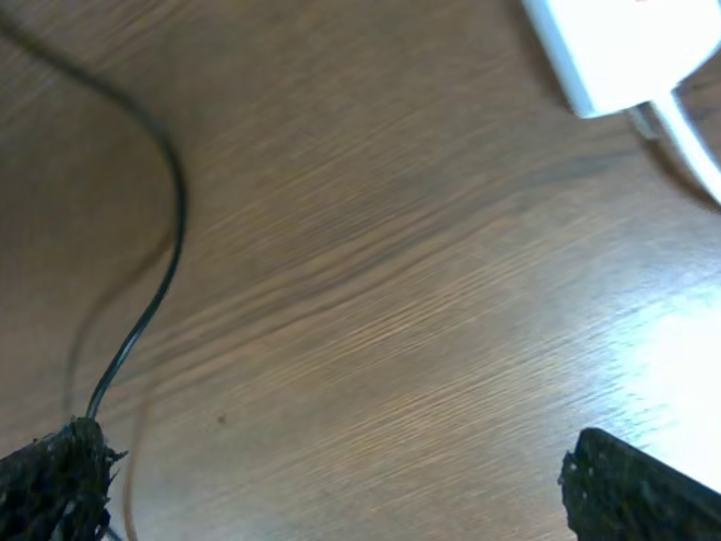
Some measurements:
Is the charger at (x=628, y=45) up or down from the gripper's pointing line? up
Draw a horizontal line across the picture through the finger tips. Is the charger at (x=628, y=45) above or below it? above
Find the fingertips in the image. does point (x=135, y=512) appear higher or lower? lower
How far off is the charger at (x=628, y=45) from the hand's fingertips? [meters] 0.218 m
